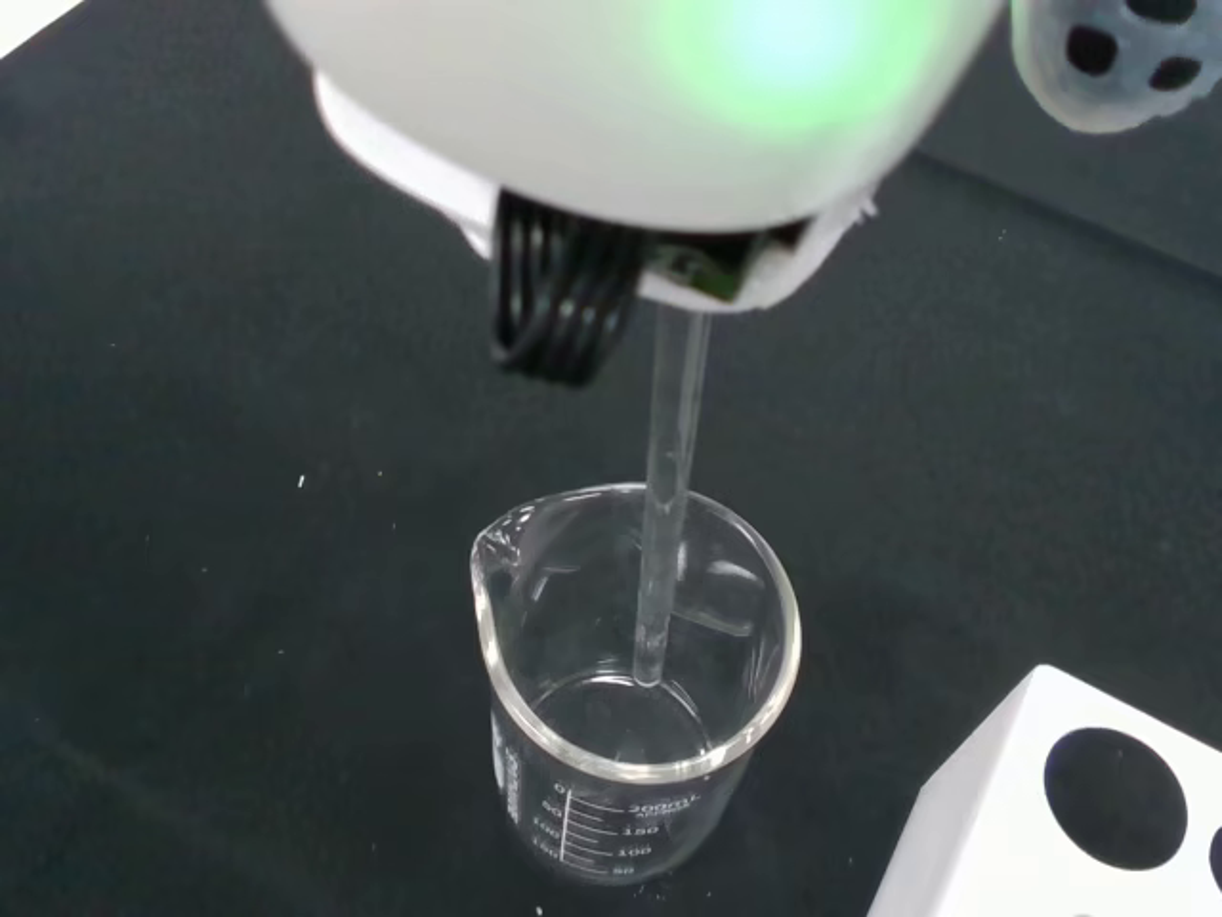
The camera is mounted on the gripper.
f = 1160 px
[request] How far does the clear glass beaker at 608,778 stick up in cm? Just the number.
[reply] 10.0
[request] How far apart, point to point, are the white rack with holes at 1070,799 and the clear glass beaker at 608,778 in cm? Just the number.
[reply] 10.5
